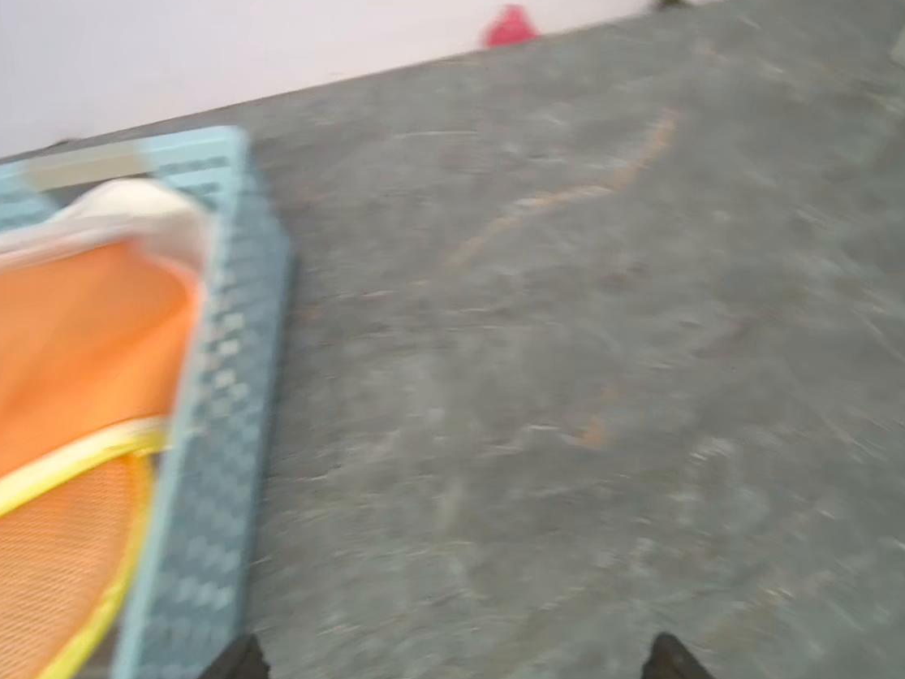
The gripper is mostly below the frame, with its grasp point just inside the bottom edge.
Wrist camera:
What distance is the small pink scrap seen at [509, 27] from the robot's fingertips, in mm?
426mm.
